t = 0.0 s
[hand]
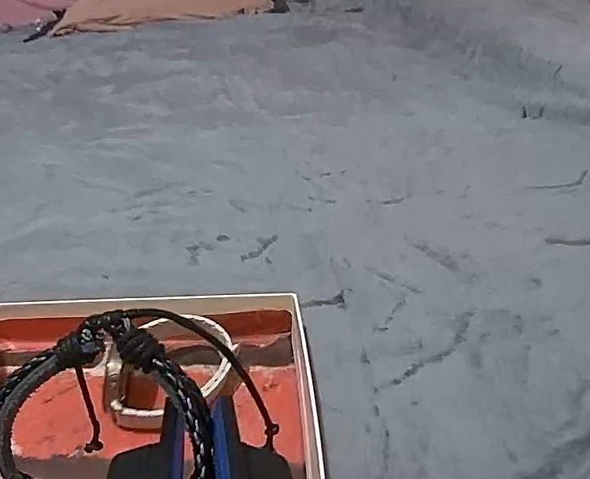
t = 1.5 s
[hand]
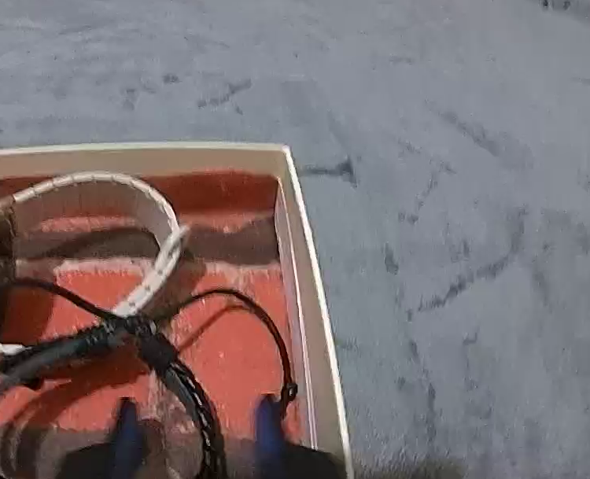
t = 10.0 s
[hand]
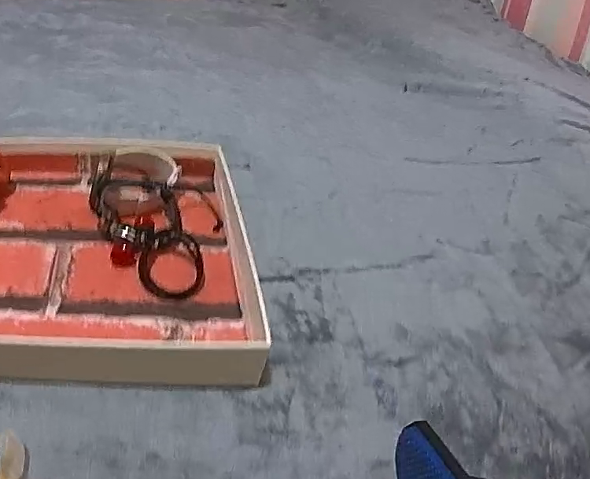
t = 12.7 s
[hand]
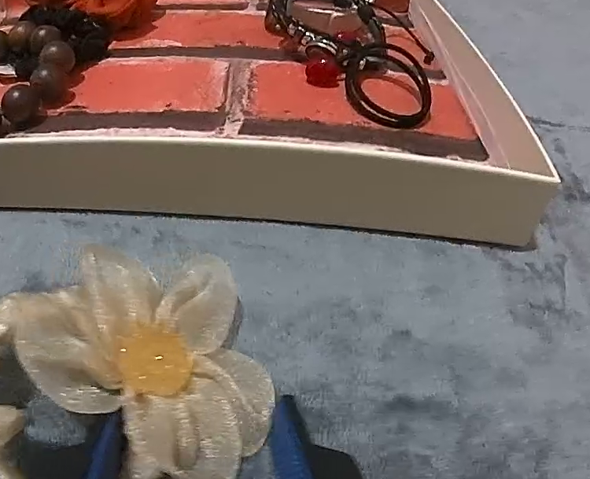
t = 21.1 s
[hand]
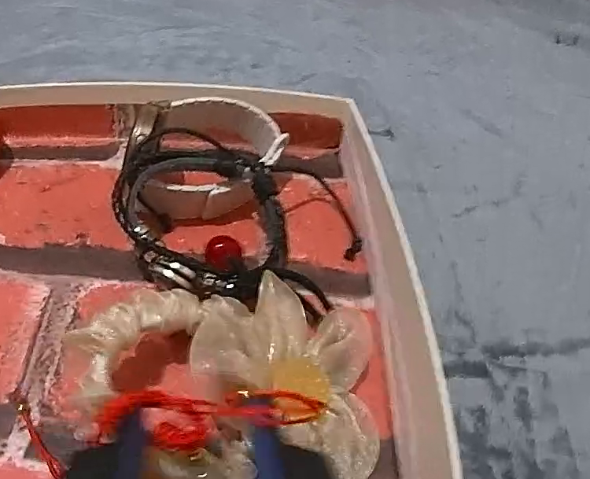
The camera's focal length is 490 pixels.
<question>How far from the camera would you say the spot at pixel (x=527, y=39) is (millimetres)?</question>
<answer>548 mm</answer>
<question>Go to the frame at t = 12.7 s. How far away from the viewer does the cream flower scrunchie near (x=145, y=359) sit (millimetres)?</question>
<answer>111 mm</answer>
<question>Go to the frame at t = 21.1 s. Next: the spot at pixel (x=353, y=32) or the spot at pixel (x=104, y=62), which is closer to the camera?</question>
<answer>The spot at pixel (x=104, y=62)</answer>
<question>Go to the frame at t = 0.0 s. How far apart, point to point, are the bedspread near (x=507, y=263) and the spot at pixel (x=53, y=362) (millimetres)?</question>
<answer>348 mm</answer>
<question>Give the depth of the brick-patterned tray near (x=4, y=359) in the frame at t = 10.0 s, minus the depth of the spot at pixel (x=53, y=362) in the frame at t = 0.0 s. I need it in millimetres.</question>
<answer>93 mm</answer>
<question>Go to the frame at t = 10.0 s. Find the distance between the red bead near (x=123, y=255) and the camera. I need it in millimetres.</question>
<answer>315 mm</answer>
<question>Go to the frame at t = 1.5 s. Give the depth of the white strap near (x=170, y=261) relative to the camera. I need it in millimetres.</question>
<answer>144 mm</answer>
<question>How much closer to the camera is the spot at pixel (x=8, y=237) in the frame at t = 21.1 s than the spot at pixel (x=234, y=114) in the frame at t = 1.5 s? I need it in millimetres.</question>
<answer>55 mm</answer>
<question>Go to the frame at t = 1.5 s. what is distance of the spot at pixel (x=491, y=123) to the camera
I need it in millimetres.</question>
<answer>277 mm</answer>
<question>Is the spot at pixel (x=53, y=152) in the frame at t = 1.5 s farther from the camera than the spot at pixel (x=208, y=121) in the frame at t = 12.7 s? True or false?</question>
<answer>False</answer>
